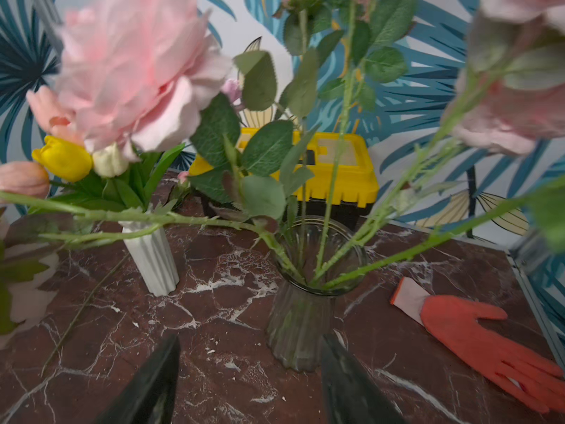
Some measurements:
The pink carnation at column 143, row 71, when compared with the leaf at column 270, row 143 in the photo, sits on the left.
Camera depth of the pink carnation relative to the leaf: closer.
